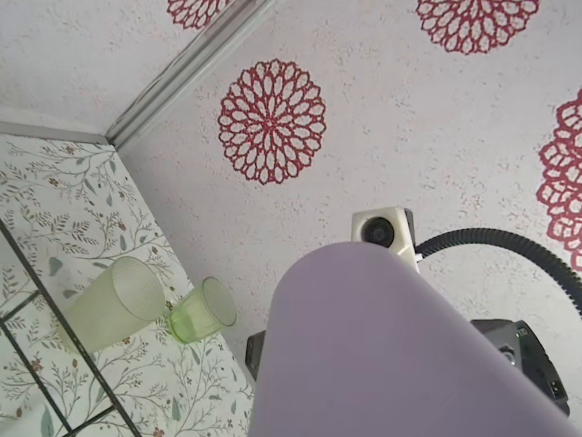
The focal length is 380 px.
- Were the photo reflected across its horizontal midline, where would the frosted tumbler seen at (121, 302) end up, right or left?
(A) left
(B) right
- A
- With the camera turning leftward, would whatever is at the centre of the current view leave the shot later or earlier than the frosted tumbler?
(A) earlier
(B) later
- A
